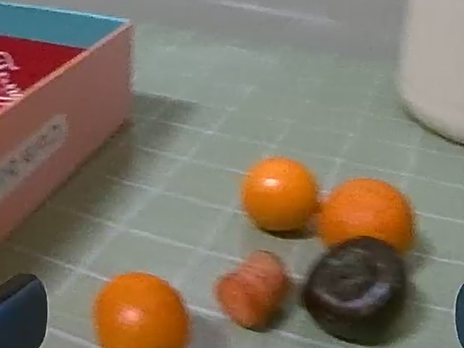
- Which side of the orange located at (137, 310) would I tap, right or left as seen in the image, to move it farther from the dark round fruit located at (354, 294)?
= right
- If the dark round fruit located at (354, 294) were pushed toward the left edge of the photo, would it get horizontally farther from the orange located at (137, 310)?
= no
